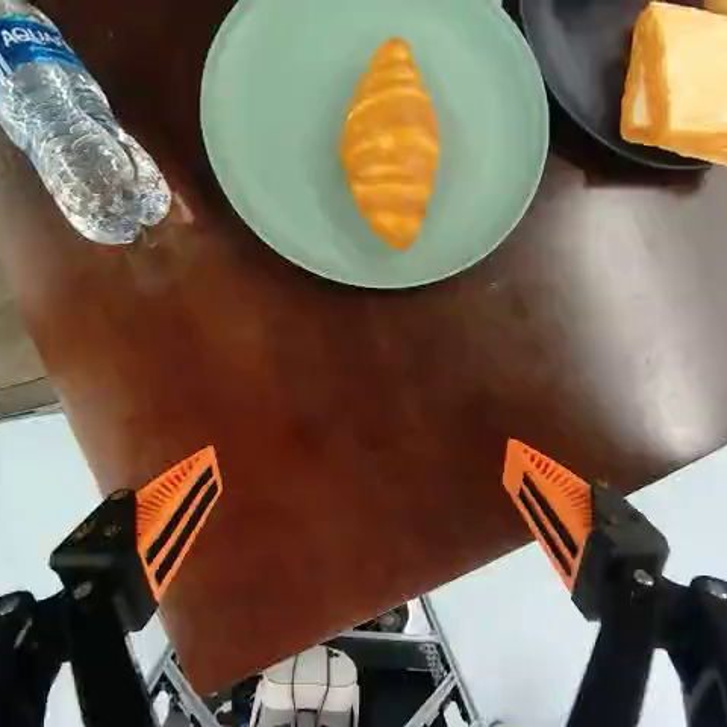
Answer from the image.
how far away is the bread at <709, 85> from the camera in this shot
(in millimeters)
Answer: 253 mm.
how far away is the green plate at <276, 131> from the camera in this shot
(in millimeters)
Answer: 265 mm.
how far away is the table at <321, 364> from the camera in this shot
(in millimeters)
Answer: 277 mm.
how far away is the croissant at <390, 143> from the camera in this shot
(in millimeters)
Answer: 233 mm.
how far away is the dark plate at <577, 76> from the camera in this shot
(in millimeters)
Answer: 289 mm.
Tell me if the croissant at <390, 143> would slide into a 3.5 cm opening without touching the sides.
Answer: No
